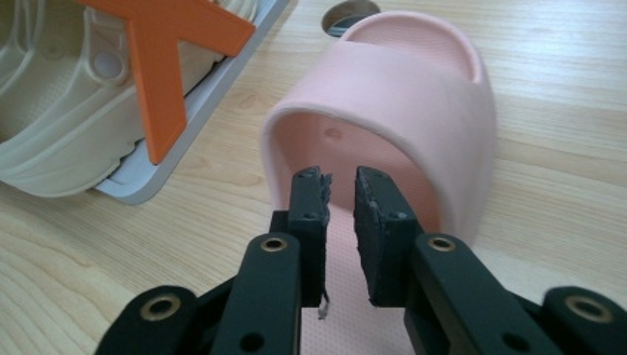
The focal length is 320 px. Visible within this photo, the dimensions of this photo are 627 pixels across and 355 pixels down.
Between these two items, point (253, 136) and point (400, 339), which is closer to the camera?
point (400, 339)

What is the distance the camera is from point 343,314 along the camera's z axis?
0.521 ft

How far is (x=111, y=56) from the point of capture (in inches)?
7.97

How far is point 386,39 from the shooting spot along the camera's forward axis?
193 mm

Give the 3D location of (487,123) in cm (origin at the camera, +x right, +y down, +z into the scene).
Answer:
(8.1, -2.5, 14.9)

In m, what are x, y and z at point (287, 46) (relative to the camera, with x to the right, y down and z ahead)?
(-0.021, -0.111, 0.273)

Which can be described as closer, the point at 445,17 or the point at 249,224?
the point at 249,224

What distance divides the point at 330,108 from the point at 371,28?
0.330ft

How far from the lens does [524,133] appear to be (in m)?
0.182

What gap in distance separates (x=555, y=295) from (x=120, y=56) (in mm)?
245

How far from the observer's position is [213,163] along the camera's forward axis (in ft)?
0.751

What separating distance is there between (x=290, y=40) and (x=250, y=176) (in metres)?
0.134

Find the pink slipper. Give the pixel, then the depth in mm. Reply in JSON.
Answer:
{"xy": [414, 96], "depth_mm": 127}

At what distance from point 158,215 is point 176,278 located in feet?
0.164

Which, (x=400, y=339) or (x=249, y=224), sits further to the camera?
(x=249, y=224)

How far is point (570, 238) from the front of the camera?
0.151 m

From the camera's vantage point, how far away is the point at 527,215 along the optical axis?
0.526ft

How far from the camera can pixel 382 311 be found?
155 mm
